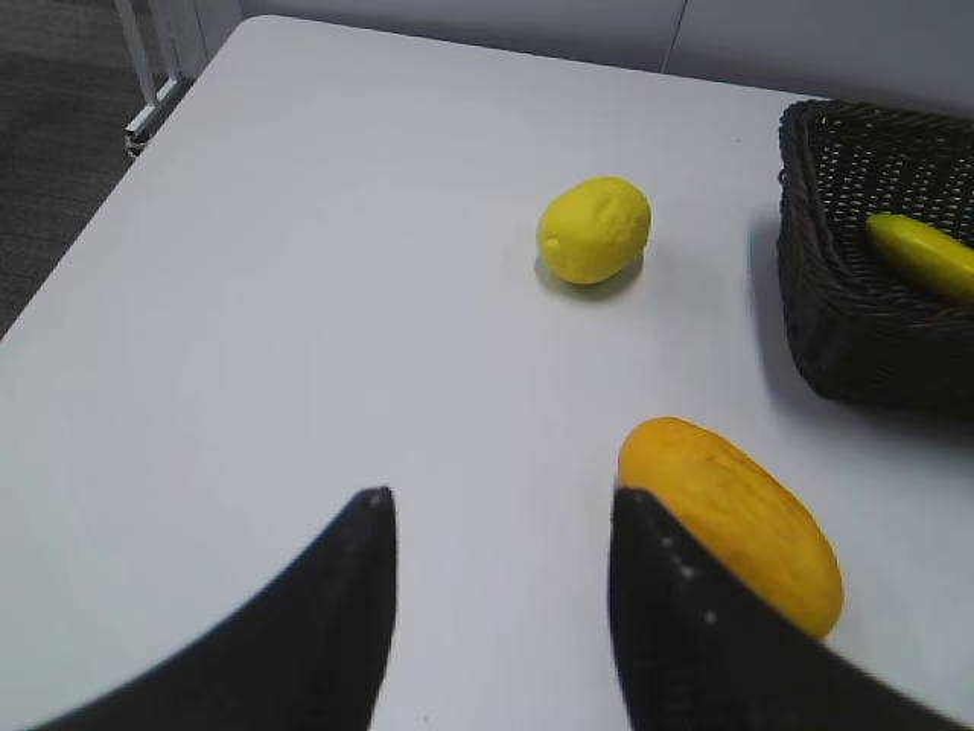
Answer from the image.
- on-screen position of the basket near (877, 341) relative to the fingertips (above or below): above
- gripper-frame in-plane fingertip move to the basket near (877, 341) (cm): right 19.0; down 5.9
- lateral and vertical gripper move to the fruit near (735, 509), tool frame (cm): right 10.6; down 11.5
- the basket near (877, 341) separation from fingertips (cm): 32.2
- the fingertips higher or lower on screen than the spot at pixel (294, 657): higher
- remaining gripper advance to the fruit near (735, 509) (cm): 18.8
